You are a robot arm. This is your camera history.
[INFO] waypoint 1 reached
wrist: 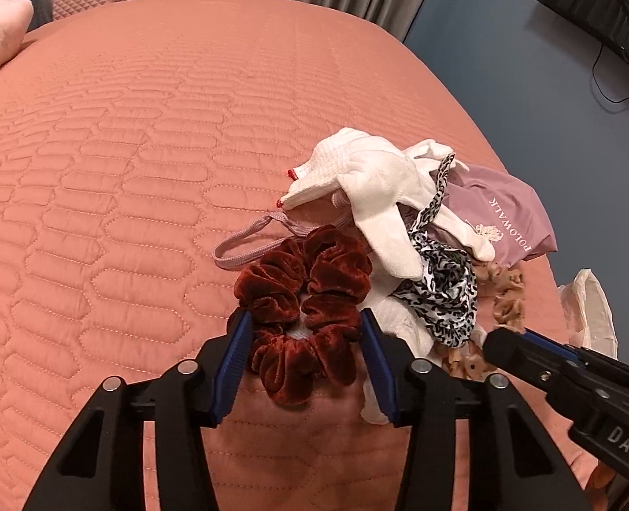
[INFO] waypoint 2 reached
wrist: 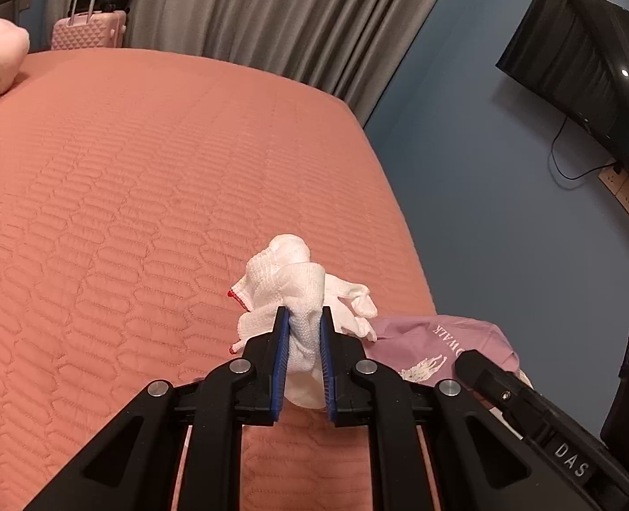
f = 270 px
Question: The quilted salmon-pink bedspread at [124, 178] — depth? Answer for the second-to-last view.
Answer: Around 6.2 inches.

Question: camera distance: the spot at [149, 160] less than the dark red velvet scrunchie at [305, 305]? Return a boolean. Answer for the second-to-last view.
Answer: False

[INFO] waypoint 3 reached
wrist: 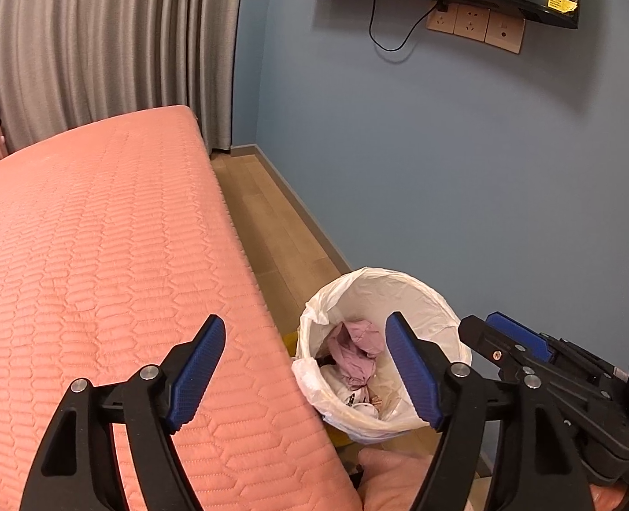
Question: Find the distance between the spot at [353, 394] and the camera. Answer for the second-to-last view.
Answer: Around 2.8 inches.

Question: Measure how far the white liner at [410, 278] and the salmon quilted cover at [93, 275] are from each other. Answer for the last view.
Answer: Around 20.3 inches.

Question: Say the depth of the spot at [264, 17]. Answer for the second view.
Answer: Around 37.6 inches.

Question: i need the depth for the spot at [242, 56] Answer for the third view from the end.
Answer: Around 11.3 inches.

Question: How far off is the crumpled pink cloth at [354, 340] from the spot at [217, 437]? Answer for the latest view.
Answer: Around 10.8 inches.

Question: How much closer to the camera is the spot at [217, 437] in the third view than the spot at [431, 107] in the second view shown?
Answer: 37.8 inches.

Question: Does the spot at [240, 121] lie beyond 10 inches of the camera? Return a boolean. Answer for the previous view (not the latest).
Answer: True

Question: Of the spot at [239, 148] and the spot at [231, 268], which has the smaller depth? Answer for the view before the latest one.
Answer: The spot at [231, 268].

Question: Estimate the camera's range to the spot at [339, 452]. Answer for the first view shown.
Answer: Around 4.6 inches.

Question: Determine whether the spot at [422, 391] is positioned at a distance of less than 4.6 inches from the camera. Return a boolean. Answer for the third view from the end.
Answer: True

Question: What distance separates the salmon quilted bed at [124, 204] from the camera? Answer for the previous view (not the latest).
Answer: Around 11.5 inches.

